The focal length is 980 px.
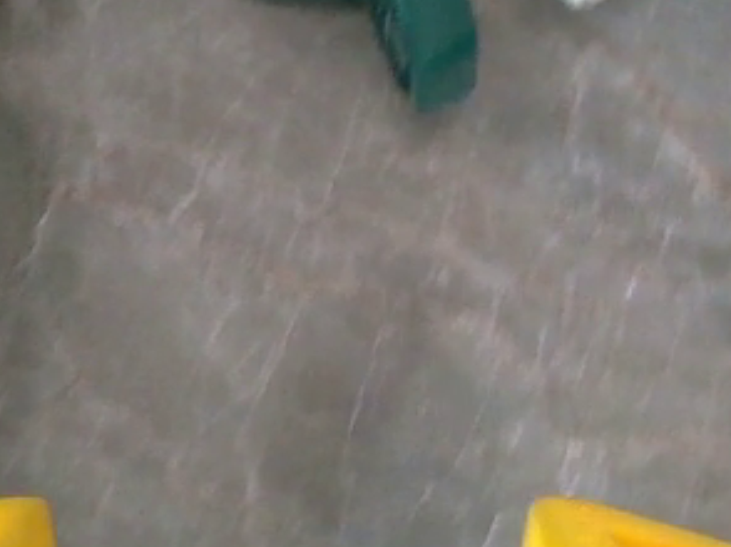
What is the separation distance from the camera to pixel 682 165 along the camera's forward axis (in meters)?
0.25

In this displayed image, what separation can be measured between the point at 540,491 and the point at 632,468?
2.3 centimetres

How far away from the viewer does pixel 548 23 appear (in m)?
0.25

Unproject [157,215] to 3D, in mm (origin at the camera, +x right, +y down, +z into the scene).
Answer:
(-54, -15, 249)

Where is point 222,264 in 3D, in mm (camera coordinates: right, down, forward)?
(-37, -2, 248)

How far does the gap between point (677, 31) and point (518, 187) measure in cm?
5.7

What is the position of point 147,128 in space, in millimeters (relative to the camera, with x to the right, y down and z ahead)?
(-57, -38, 249)

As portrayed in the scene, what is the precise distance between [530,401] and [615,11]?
10.1 cm

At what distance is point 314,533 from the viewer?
247mm

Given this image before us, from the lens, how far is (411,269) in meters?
0.25

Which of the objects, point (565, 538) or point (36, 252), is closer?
point (565, 538)

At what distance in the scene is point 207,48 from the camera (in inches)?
9.82

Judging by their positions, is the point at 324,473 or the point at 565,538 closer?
the point at 565,538

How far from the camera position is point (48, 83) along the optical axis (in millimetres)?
250

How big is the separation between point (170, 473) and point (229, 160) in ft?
0.27

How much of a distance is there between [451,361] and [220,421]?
6.0cm

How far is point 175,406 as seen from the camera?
0.814 feet

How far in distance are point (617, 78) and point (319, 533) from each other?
136mm

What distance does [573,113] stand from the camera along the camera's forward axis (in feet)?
0.81

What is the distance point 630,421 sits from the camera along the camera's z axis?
0.807ft
